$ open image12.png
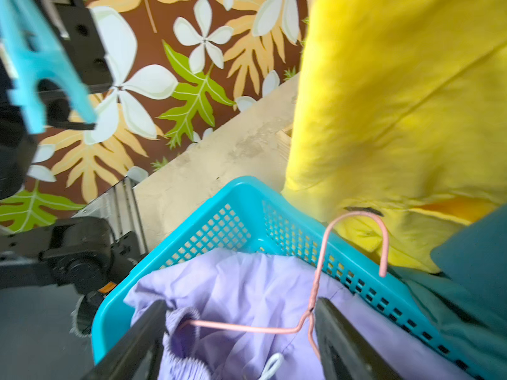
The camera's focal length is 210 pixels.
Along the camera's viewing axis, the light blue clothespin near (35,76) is 7cm out.
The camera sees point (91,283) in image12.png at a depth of 30cm.
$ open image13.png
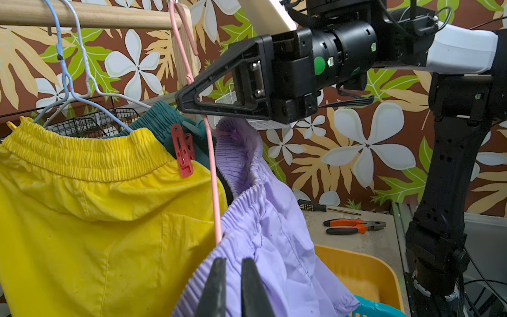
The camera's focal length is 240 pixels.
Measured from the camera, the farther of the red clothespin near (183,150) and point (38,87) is point (38,87).
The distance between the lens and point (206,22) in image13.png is 83cm.
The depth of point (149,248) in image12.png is 42cm.
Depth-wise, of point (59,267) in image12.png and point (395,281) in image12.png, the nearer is point (395,281) in image12.png.
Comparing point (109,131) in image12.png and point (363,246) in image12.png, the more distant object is point (109,131) in image12.png.
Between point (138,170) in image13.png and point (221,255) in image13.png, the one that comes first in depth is point (221,255) in image13.png.
